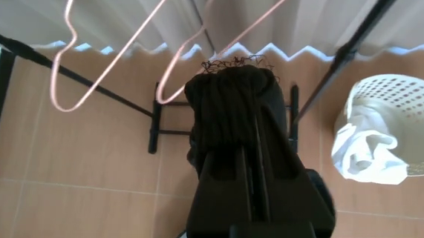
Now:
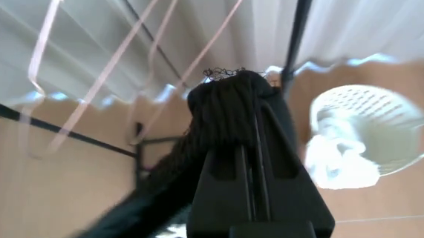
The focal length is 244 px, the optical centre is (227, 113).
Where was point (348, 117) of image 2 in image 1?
[383, 108]
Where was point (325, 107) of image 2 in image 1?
[360, 94]
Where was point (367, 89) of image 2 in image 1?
[414, 81]
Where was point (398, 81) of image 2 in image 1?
out of view
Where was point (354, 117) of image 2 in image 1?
[389, 109]
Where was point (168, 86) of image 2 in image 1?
[196, 47]
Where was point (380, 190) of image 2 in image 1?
[401, 189]
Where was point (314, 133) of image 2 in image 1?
[347, 121]
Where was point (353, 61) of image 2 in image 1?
[400, 47]
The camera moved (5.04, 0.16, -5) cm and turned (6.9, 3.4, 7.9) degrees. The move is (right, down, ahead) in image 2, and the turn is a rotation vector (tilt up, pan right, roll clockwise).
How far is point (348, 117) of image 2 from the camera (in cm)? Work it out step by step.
Match in image 1: (383, 108)
Lens distortion: small
With the camera's turn undone = (383, 108) rotated by (-6.9, -3.4, -7.9) degrees = (363, 117)
Parallax in x = 363 - 348 = 15 px
Pixels from centre = 363 - 227 = 136 px
Depth = (focal length * move right - pixels from centre * move ahead) / parallax = (244 * 5.04 - 136 * (-5)) / 15 = (1229.76 - (-680)) / 15 = 1909.76 / 15 = 127.3 cm
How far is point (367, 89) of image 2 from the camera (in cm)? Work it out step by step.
Match in image 1: (414, 81)
Lens distortion: small
With the camera's turn undone = (414, 81) rotated by (-6.9, -3.4, -7.9) degrees = (386, 88)
Parallax in x = 386 - 367 = 19 px
Pixels from centre = 386 - 227 = 159 px
Depth = (focal length * move right - pixels from centre * move ahead) / parallax = (244 * 5.04 - 159 * (-5)) / 19 = (1229.76 - (-795)) / 19 = 2024.76 / 19 = 106.6 cm
